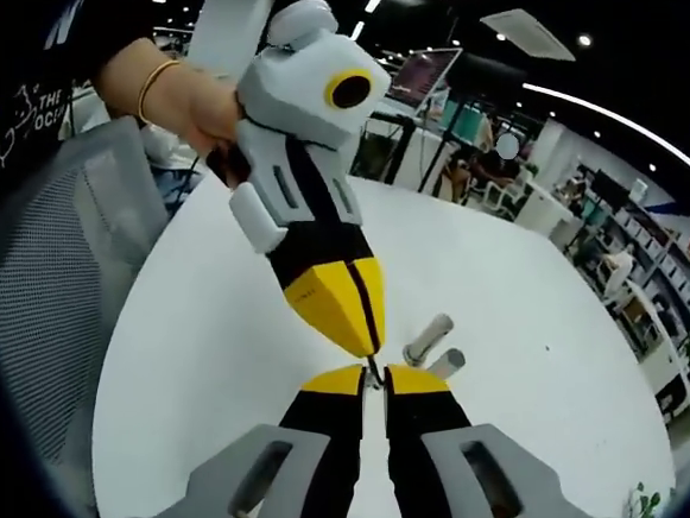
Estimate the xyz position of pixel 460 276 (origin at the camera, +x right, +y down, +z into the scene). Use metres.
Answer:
(0.190, 0.029, 0.384)

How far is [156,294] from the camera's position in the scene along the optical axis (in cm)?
20.8

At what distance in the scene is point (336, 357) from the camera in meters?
0.226

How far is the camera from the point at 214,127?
0.126 m

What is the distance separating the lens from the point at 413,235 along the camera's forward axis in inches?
17.36

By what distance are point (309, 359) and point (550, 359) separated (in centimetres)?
37.3

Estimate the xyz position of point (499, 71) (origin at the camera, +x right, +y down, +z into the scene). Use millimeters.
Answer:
(1048, -1309, 1124)

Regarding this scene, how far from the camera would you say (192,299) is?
222 millimetres

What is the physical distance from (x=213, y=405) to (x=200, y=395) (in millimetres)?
14

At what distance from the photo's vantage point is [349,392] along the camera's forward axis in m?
0.082

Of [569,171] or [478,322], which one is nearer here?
[478,322]

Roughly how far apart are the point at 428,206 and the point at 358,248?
49.6cm

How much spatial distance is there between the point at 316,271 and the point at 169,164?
0.892m

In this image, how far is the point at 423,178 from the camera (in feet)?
6.314

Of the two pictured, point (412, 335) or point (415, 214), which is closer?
point (412, 335)

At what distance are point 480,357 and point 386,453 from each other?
17.3cm

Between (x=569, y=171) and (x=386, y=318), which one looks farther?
(x=569, y=171)

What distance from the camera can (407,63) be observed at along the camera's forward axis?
65.2 cm

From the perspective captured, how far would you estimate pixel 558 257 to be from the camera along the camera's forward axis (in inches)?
26.16

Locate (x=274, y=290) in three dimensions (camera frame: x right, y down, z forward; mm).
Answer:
(-76, 34, 265)

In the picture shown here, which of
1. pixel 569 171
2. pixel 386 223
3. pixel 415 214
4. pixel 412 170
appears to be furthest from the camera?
pixel 569 171

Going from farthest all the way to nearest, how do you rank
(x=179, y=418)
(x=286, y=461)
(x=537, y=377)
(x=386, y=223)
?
(x=386, y=223) → (x=537, y=377) → (x=179, y=418) → (x=286, y=461)

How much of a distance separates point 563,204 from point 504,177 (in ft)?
7.462
